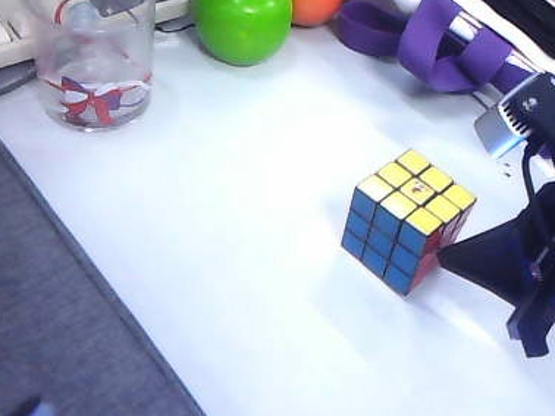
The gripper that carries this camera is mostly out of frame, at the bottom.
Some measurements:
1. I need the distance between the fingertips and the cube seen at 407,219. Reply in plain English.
About 30.5 cm straight-line.
